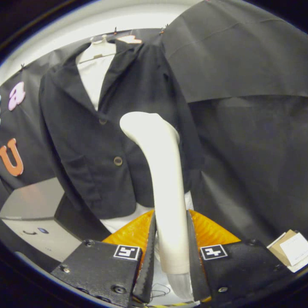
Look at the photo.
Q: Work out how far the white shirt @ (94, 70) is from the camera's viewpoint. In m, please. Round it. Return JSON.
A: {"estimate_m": 0.29}
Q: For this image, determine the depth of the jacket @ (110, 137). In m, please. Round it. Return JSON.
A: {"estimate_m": 0.33}
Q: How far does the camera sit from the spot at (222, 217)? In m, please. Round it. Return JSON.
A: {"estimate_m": 0.84}
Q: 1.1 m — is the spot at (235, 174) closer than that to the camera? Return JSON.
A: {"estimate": true}
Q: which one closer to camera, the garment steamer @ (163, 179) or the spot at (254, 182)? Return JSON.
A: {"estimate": "garment steamer @ (163, 179)"}
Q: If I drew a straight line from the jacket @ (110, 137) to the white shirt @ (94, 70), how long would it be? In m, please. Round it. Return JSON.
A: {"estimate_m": 0.23}
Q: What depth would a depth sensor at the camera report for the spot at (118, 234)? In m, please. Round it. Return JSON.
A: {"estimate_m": 0.09}
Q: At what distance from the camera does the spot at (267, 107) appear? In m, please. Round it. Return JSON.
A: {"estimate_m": 0.30}
